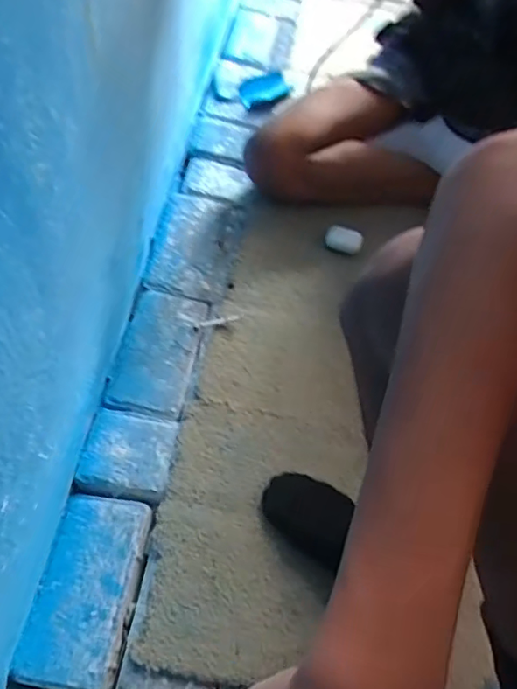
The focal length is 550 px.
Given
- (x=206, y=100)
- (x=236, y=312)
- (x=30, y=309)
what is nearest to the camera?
(x=30, y=309)

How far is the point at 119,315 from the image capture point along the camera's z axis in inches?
31.98

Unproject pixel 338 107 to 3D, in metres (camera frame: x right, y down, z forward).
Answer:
(0.140, -0.419, 0.981)

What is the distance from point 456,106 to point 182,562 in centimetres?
90.3

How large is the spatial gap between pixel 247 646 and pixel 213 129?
35.70 inches

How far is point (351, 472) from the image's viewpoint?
2.378ft

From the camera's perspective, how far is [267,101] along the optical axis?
3.742ft

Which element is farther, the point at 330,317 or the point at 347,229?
the point at 347,229

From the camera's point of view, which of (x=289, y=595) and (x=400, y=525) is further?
(x=289, y=595)

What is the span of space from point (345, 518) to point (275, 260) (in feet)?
1.451

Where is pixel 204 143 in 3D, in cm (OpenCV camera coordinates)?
(-10.4, -38.3, 105.4)

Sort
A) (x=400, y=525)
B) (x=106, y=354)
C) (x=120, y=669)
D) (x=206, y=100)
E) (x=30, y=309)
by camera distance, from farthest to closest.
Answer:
1. (x=206, y=100)
2. (x=106, y=354)
3. (x=120, y=669)
4. (x=30, y=309)
5. (x=400, y=525)

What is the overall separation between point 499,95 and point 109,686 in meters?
1.090

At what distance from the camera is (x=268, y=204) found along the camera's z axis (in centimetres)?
98.5

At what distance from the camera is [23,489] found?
53.8 cm

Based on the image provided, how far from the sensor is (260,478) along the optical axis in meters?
0.705

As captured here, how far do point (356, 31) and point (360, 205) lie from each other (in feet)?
1.092

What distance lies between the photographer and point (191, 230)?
3.069 feet

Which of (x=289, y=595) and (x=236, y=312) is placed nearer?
(x=289, y=595)

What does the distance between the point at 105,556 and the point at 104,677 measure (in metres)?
0.126

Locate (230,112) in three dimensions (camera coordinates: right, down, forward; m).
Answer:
(-0.058, -0.477, 1.136)

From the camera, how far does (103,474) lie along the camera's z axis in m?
0.691

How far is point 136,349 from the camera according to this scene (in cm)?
81.5
